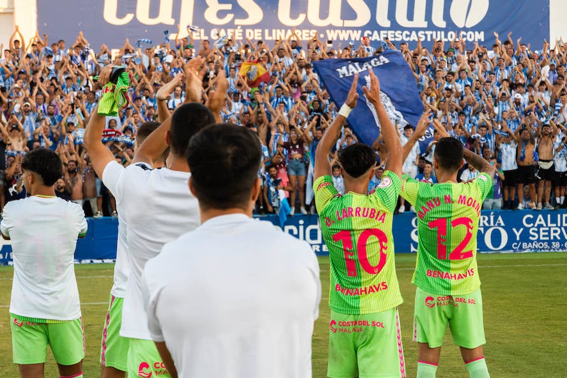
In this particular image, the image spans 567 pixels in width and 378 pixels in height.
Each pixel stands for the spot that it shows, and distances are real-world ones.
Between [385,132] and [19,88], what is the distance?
66.8 feet

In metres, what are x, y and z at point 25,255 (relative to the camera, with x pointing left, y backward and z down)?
(1.74, -6.12, 0.45)

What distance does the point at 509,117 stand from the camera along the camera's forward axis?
2507cm

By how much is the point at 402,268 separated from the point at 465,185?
12.5m

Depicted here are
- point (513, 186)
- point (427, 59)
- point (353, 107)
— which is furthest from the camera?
point (427, 59)

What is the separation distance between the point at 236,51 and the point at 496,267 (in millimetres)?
12863

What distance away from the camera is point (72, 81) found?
25984mm

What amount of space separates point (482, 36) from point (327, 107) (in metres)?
14.1

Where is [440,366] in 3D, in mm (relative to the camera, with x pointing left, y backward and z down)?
(-1670, -9485, 1894)

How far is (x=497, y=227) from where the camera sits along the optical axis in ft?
73.0

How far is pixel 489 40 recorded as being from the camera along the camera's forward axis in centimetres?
3688

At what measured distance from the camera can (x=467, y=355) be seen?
6.59m

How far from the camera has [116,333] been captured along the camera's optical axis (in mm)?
5475

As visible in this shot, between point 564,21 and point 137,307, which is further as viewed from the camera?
point 564,21

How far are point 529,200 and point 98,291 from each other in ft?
41.7

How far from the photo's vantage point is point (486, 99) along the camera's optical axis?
25.9 m

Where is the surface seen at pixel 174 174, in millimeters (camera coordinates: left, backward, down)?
(543, -4508, -72)

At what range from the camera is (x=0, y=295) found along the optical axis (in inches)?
619

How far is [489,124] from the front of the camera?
24.5 metres

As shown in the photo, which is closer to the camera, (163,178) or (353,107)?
(163,178)

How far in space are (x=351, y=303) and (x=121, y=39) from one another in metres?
31.0

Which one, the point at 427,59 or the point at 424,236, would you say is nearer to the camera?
the point at 424,236

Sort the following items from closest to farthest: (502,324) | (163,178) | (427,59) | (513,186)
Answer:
(163,178) < (502,324) < (513,186) < (427,59)
